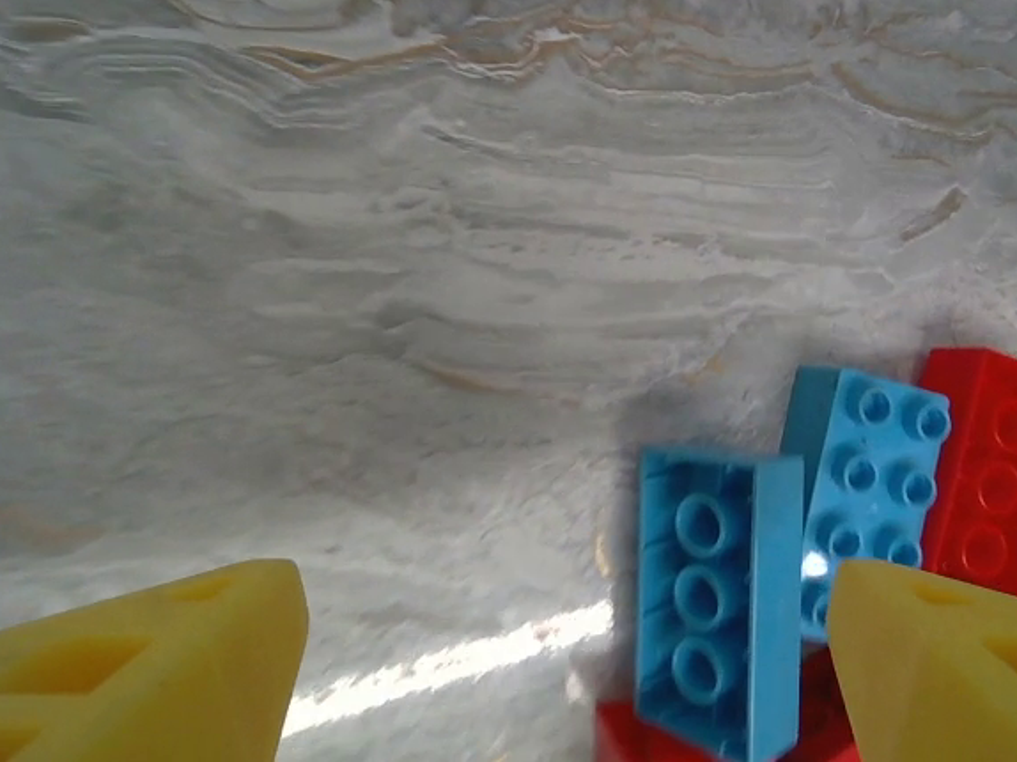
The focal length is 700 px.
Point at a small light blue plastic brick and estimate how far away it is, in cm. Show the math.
Position in the image: (721, 513)
Edge pixels: (639, 602), (800, 606)
Span in the image = sqrt((800 - 639)^2 + (606 - 602)^2) = 161 px
Real span ≈ 3.7 cm
Depth = focal length * real span / span in the image = 700 * 3.7 / 161 = 16.1 cm
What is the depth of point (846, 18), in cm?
18.7
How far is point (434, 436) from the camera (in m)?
0.163
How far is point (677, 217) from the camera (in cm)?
17.6
